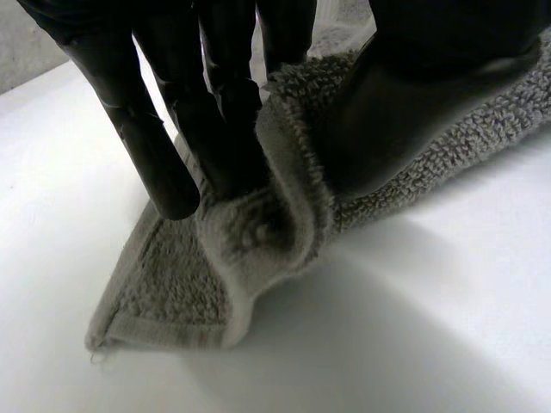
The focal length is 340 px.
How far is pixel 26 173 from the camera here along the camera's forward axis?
259mm

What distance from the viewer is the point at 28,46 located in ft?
1.637

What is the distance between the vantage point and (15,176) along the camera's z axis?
0.259 meters

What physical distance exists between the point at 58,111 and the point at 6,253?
0.203 m

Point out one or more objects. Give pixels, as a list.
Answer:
- towel (284, 214)

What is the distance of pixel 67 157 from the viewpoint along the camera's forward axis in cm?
26.4

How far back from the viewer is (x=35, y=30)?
496mm

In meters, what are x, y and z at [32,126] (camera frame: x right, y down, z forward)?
(-0.244, -0.083, 0.335)

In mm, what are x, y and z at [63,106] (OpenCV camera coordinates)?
(-226, -110, 356)

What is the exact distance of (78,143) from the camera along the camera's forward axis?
27.6 cm

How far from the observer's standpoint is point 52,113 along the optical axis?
0.347 m

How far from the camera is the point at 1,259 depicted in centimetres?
19.8
